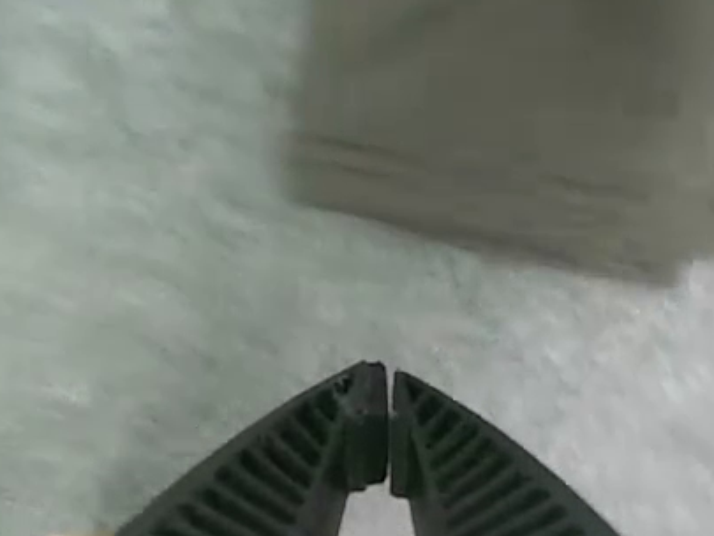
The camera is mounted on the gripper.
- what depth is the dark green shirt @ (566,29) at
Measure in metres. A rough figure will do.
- about 0.24 m
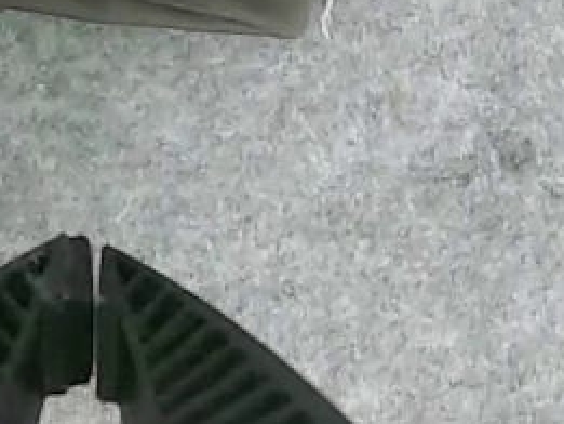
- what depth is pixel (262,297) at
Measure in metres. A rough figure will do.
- about 0.31 m
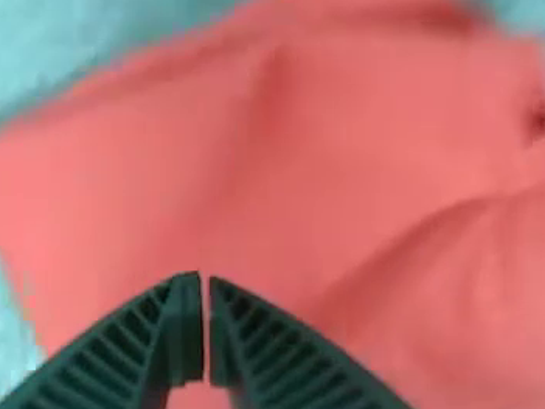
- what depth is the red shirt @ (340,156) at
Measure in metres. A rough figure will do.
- about 0.23 m
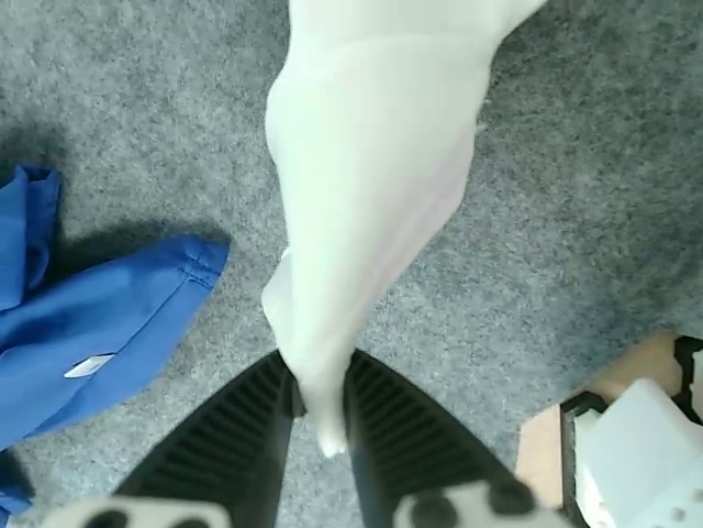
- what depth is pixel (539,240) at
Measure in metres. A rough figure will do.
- about 0.20 m
